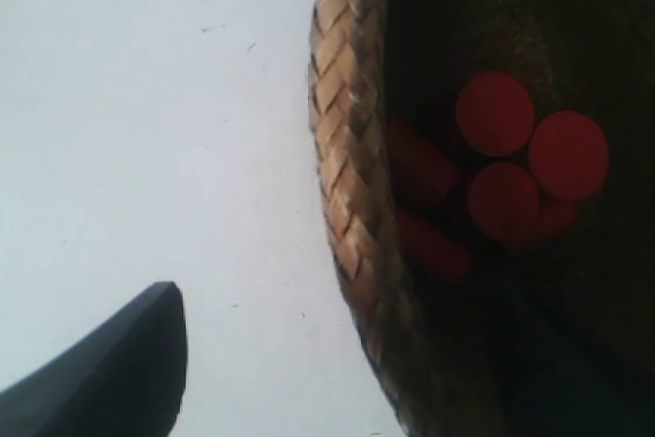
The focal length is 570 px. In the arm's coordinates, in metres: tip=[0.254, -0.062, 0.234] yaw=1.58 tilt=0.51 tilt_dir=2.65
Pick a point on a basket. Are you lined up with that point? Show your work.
Basket: at (585, 8)
Spot straight below the gripper: (339, 321)
Gap right in the picture ≈ 0.202 m
Gap up in the picture ≈ 0.149 m
Picture right, in the arm's axes = (cos(yaw), sin(yaw)) = (cos(1.58), sin(1.58)) = (-0.009, 1.000)
Picture up, in the arm's axes = (-sin(yaw), cos(yaw)) = (-1.000, -0.009)
Move = gap right × picture right + gap up × picture up = 0.202 × (-0.009, 1.000) + 0.149 × (-1.000, -0.009) = (-0.151, 0.201) m
New position = tip + move = (0.254, -0.062) + (-0.151, 0.201) = (0.103, 0.139) m
Length of the move = √((-0.151)² + 0.201²) = 0.251 m
Lined up (within 0.02 m)? 0.251 ≥ 0.02, so no
